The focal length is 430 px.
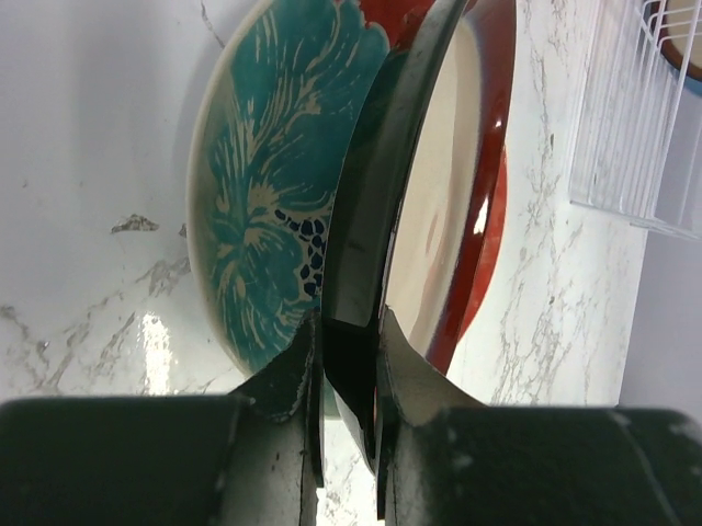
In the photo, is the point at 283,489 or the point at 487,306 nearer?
the point at 283,489

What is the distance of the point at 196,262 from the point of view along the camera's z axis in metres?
0.173

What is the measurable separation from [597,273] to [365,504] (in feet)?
1.358

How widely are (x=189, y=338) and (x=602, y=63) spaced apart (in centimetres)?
47.9

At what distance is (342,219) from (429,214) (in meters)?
0.104

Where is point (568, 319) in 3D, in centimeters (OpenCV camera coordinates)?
(24.2, 6.3, 49.0)

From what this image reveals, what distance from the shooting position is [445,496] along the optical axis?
0.120ft

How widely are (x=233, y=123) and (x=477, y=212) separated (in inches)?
5.77

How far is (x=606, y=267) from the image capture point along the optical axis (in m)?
0.555

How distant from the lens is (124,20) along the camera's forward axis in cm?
14.5

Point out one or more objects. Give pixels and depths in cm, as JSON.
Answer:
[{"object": "flowered plate", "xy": [263, 219], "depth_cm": 18.1}]

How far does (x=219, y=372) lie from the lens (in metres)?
0.192

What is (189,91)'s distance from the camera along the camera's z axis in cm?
16.3

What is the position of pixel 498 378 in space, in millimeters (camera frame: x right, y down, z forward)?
(127, 103, 387)

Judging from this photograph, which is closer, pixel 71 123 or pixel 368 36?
pixel 71 123

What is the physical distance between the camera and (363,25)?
0.191 metres

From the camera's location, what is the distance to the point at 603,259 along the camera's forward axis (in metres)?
0.541

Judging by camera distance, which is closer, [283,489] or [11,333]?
[283,489]
